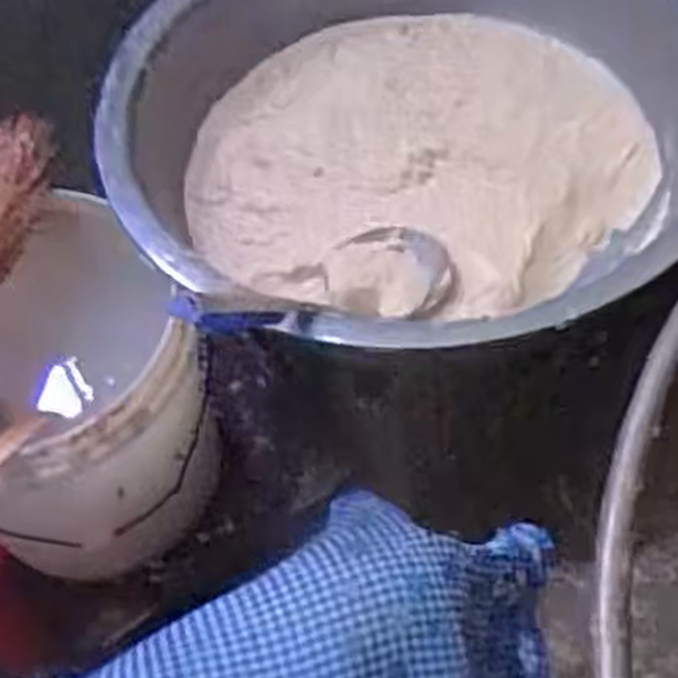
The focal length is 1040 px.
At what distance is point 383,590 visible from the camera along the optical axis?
566mm

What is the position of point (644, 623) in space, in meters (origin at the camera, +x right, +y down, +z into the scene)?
(0.300, 0.278, 1.001)

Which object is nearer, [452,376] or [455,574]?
[455,574]

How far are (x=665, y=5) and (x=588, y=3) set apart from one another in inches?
4.03

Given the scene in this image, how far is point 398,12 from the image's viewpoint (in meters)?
1.125

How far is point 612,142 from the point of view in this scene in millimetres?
1002

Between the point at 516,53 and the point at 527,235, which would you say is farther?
the point at 516,53

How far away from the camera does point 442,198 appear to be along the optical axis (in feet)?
3.272

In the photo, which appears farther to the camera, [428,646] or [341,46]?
[341,46]

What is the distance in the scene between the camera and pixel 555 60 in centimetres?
108.6

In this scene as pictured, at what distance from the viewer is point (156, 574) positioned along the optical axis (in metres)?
0.975

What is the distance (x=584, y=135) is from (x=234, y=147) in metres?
0.339

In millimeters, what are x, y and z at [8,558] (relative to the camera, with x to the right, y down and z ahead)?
(-300, 200, 960)

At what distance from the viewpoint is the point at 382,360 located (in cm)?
100.8

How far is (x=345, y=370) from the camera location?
1.025 m

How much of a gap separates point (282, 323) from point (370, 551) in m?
0.217

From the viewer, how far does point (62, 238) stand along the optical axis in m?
0.940

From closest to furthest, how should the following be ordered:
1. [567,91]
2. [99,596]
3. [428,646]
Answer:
[428,646] → [99,596] → [567,91]

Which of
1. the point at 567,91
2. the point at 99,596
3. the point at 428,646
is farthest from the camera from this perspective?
the point at 567,91

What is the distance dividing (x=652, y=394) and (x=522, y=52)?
25.44 inches

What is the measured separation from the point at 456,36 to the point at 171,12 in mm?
293

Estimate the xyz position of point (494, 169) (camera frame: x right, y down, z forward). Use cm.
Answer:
(14.9, -16.1, 99.6)

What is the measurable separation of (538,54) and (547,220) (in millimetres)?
220
